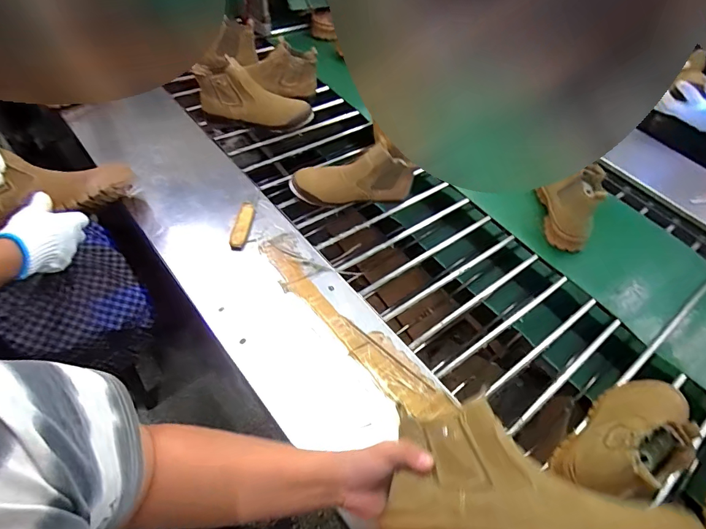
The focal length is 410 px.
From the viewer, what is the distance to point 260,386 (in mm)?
638

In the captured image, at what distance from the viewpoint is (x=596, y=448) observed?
0.57 meters

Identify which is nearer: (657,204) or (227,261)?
(227,261)

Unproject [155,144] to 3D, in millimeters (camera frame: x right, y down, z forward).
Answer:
(-427, -260, 923)

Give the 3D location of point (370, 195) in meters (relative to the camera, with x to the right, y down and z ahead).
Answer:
(0.043, -0.158, 0.944)

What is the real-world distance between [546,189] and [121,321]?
100.2cm

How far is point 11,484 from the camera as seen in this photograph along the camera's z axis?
19.5 cm

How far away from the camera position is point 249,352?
0.66 metres

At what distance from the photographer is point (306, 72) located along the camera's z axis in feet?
3.78

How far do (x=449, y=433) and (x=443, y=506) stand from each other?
6.7 centimetres

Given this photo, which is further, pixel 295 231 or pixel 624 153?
pixel 624 153

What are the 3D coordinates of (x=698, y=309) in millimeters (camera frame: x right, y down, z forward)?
(774, 101, 871)

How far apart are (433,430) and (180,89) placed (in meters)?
1.13

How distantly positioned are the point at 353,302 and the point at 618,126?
1214 mm

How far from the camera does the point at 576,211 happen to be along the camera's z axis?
899 millimetres

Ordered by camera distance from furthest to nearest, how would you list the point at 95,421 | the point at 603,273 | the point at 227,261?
the point at 603,273
the point at 227,261
the point at 95,421

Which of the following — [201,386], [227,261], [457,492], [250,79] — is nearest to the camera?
[457,492]

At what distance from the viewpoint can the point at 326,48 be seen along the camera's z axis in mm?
1416

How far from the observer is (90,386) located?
0.31 m

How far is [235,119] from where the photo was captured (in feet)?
3.55

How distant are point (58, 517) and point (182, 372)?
127.1cm

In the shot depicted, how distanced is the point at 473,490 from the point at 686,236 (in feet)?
3.48

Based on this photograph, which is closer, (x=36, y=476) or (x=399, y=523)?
(x=36, y=476)
